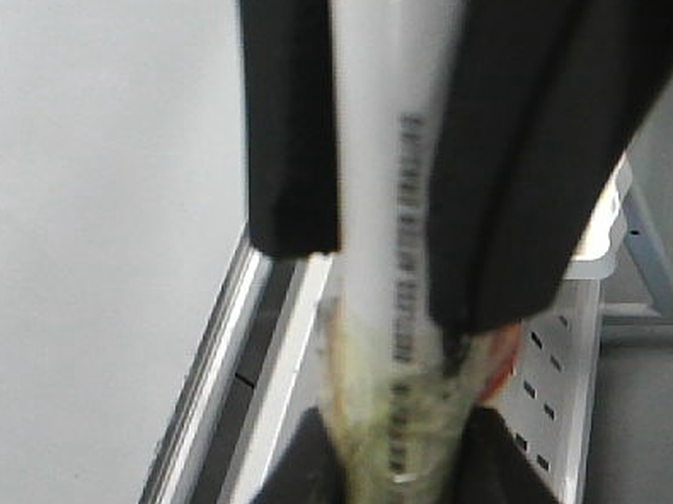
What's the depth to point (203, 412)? About 315 millimeters
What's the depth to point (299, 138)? About 84 millimeters
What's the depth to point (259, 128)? About 87 millimeters
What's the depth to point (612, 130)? About 75 millimeters
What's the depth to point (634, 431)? About 1048 millimeters
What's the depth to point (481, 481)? About 92 millimeters
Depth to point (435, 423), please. About 97 millimeters
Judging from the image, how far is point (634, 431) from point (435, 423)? About 1041 millimeters
